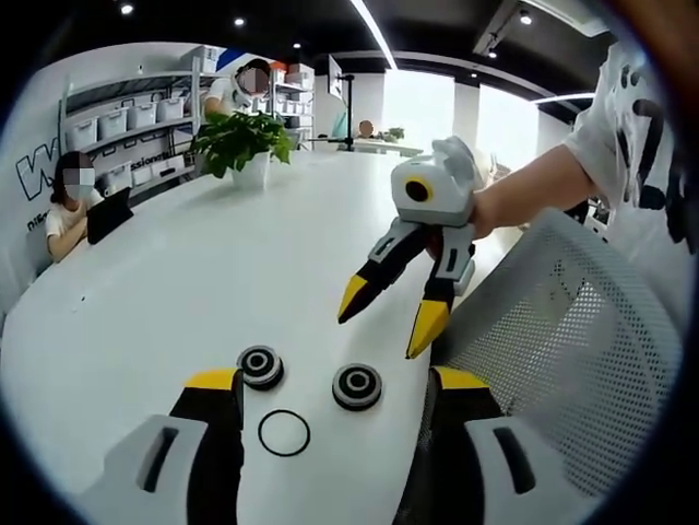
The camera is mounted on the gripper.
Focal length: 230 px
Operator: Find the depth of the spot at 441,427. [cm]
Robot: The spot at 441,427 sits about 6.2 centimeters away.
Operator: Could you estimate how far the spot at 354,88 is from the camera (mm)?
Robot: Around 4206 millimeters.
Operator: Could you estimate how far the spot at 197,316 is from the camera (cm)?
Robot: Roughly 24.8 centimeters.
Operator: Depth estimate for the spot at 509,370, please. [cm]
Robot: Somewhere near 14.4 centimeters.
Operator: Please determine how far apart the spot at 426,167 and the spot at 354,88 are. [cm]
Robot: ~571.9 centimeters
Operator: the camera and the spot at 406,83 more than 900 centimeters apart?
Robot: No
